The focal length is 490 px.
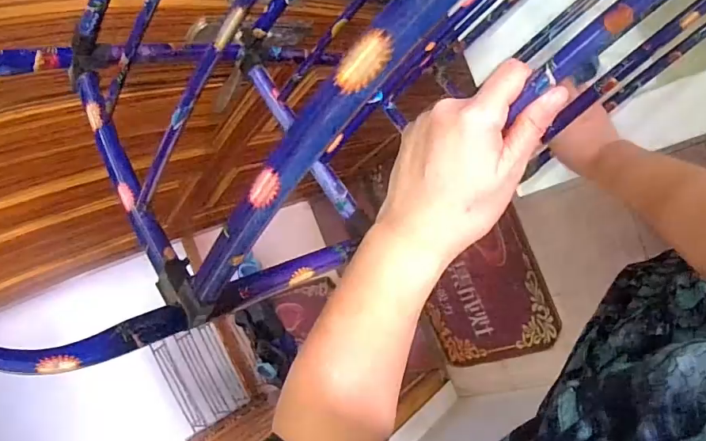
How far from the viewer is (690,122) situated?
466mm

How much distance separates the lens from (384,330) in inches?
11.43

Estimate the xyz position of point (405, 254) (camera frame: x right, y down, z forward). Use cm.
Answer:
(3.0, 1.9, 27.8)

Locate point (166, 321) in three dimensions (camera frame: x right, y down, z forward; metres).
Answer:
(-0.094, 0.046, 0.223)

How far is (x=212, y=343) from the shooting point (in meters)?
2.60

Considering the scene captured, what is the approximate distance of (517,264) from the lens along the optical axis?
1.49m

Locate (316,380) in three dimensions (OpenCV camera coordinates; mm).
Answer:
(-28, 103, 311)

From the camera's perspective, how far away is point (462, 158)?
0.851ft

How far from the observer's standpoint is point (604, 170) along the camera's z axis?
447 mm

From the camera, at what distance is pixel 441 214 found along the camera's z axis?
0.27m

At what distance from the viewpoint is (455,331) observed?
166.1 centimetres

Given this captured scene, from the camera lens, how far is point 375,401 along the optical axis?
31.8cm
